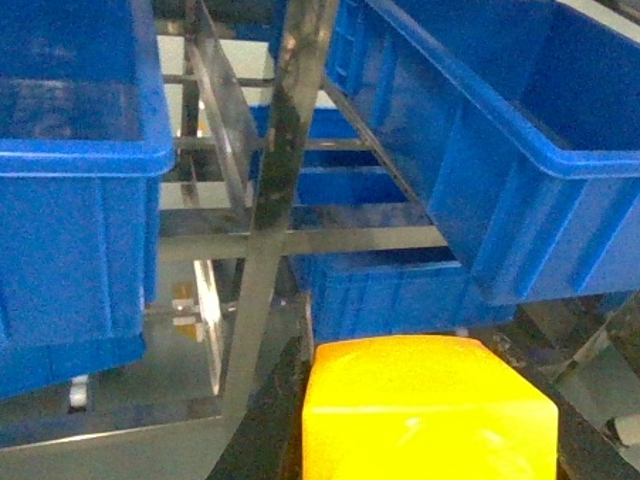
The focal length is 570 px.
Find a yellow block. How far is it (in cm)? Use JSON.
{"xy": [429, 442], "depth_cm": 6.9}
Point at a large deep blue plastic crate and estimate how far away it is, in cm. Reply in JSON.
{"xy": [578, 165], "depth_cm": 43.5}
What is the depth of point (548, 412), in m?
0.07
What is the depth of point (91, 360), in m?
0.87
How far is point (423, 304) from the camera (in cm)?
104.8
